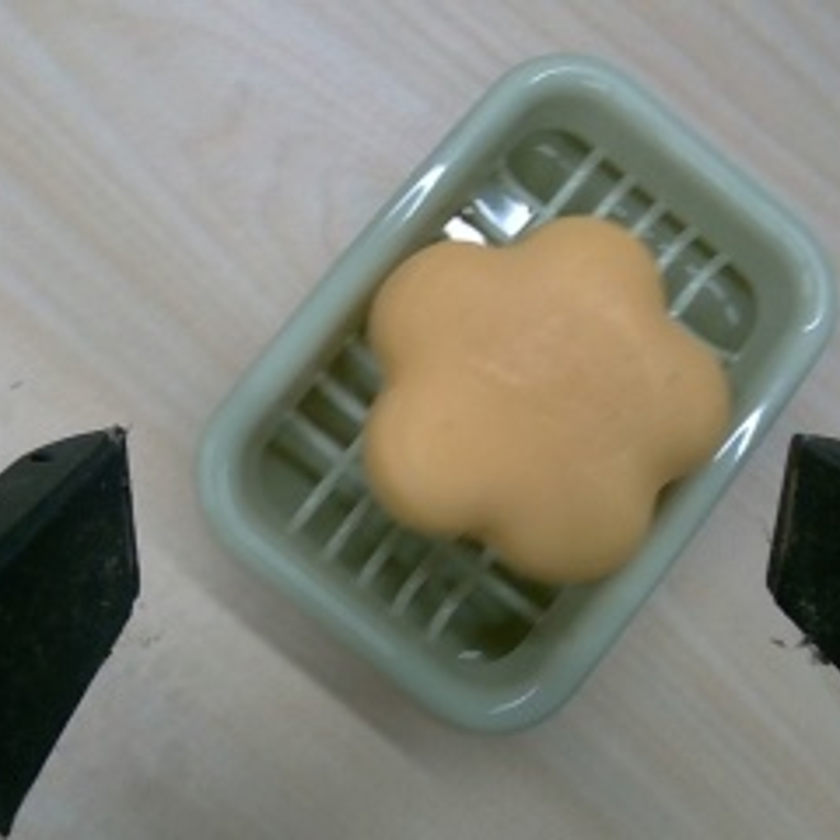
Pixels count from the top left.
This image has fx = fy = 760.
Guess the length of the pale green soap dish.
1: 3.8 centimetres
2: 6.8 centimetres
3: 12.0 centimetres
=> 3
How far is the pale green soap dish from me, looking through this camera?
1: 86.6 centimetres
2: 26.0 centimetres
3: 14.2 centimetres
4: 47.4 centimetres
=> 3
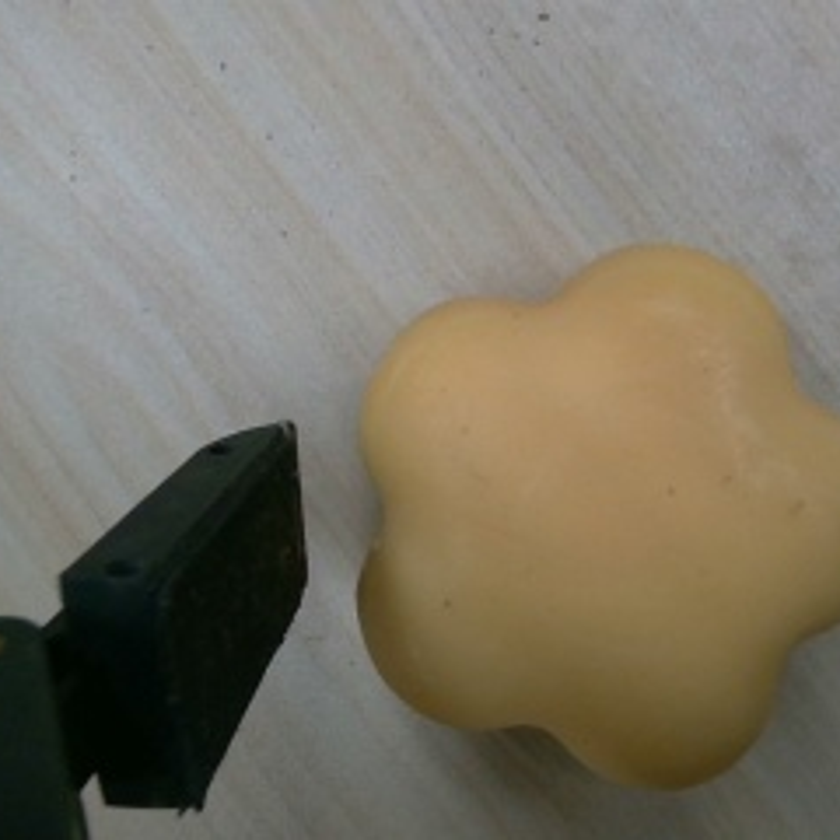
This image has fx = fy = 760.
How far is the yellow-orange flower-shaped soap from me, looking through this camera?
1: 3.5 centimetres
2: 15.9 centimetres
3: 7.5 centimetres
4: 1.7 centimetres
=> 3
